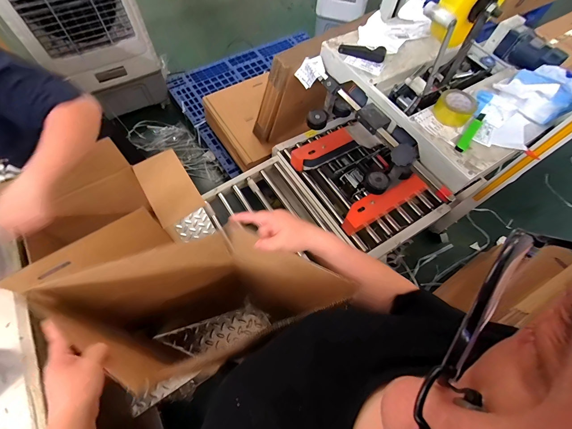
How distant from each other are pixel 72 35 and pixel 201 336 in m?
1.583

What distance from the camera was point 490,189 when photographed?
104.7 centimetres

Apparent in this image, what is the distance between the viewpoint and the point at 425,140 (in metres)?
0.814

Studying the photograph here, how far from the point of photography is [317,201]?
4.041 ft

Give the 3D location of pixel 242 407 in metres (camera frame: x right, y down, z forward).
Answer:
(-0.043, 0.195, 0.277)

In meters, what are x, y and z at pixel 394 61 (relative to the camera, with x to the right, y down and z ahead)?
(0.369, -0.519, 0.936)

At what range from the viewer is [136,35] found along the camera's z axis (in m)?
1.512

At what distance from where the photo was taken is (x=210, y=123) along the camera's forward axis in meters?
1.743

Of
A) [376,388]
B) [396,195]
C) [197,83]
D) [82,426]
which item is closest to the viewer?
[376,388]

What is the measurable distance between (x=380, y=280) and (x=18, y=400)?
0.812 m

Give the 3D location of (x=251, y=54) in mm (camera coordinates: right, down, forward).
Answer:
(-274, -1262, 2173)

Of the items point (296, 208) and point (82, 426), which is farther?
point (296, 208)

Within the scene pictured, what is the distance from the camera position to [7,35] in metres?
1.240

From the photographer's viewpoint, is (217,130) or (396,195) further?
(217,130)

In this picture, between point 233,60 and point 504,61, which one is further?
point 233,60

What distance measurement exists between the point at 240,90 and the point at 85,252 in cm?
130.6

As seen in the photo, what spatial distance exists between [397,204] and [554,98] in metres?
0.597

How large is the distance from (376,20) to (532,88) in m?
0.565

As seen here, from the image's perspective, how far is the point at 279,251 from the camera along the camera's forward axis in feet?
1.610

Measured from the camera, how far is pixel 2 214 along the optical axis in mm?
703

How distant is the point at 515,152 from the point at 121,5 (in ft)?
5.874

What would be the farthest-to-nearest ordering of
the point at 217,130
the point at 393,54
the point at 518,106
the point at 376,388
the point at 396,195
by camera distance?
the point at 217,130
the point at 396,195
the point at 393,54
the point at 518,106
the point at 376,388

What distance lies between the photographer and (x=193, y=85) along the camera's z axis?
197.8 centimetres
